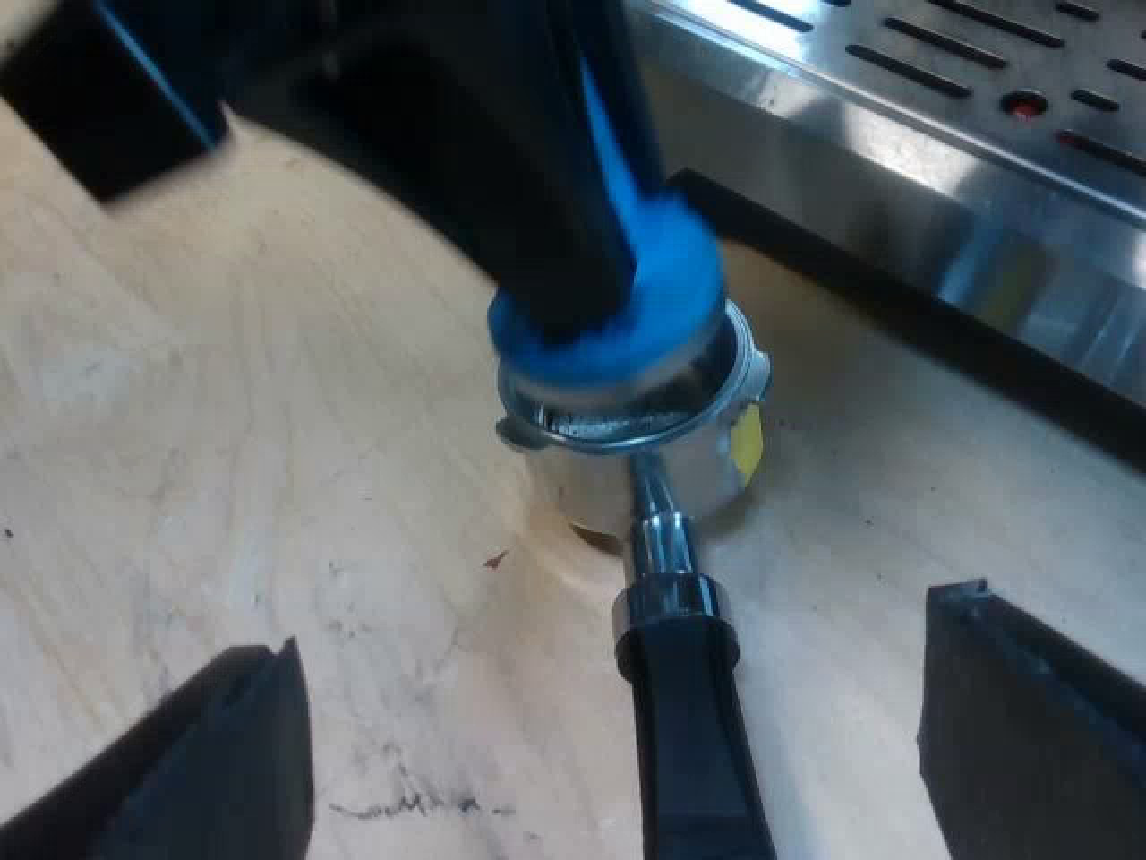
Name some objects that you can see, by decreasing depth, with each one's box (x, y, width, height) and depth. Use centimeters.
1. stainless steel espresso machine: [629, 0, 517, 405]; 25.5 cm
2. portafilter with black handle: [498, 303, 277, 557]; 23.5 cm

